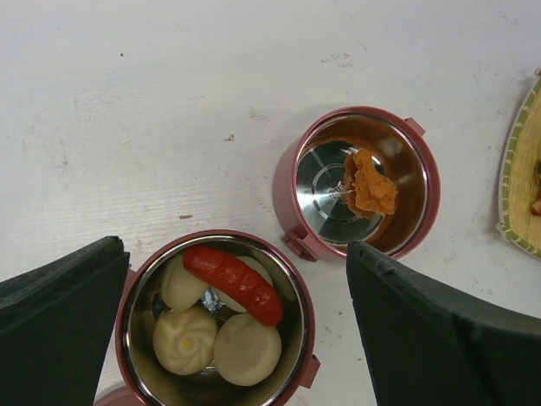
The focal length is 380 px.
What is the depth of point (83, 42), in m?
0.372
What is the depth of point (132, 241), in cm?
35.7
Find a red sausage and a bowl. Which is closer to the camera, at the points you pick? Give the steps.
Red sausage: at (215, 267), depth ≈ 28.4 cm
Bowl: at (317, 210), depth ≈ 39.0 cm
Compare the depths: 28.4 < 39.0
Answer: red sausage
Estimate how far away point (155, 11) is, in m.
0.389
